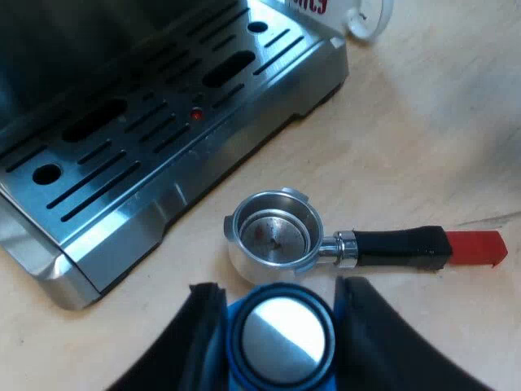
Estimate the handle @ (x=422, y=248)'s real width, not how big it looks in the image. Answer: 26 mm.
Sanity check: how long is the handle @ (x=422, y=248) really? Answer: 69 mm.
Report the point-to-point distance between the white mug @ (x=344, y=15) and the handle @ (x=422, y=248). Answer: 273 mm.
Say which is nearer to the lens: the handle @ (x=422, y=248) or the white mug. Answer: The handle.
